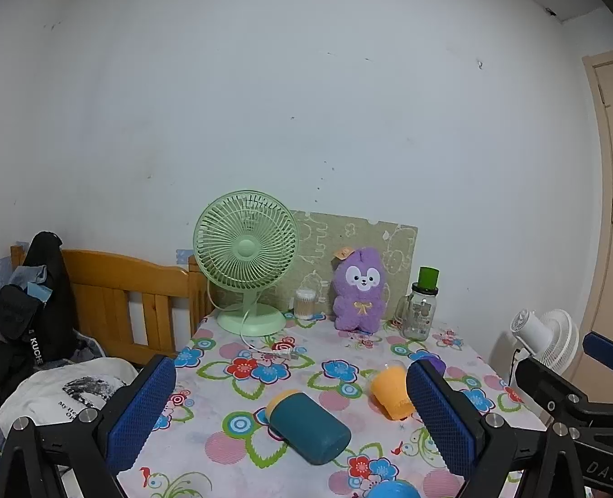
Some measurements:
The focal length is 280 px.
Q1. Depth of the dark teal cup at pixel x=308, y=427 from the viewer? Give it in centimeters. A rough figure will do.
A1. 29 centimeters

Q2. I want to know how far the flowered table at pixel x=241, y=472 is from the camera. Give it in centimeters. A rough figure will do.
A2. 25 centimeters

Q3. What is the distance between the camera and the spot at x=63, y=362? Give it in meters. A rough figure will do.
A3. 0.56 meters

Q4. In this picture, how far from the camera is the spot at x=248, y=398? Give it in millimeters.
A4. 393 millimeters

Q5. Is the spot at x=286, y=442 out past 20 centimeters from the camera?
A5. Yep

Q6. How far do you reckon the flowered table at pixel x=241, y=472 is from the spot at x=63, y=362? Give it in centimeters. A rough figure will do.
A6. 76 centimeters

